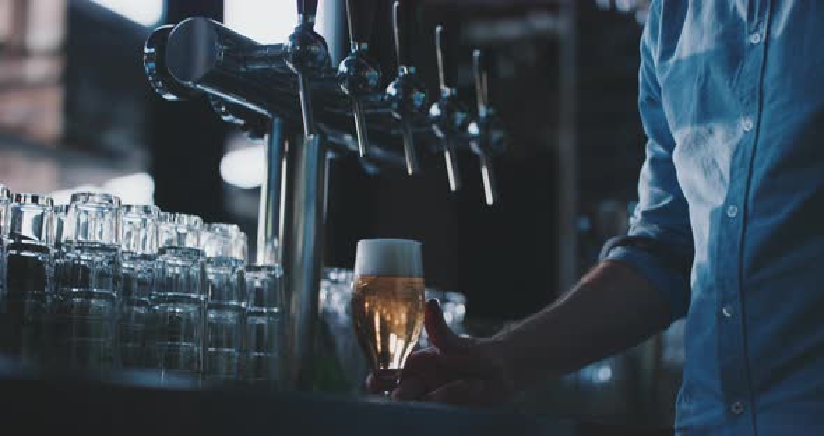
Q1. how far the shirt cuff at (657, 277) from the chrome beer tap at (447, 115)
No need to be exact.
A1. About 0.4 meters, straight-line.

Q2. Find the distance between the spot at pixel (780, 289) and the camera. No need to be exact.
A2. The spot at pixel (780, 289) sits about 1.6 meters away.

Q3. Which lies at the greater depth: the chrome beer tap at (447, 115) or the spot at pixel (233, 51)?
A3. The chrome beer tap at (447, 115), it's more distant.

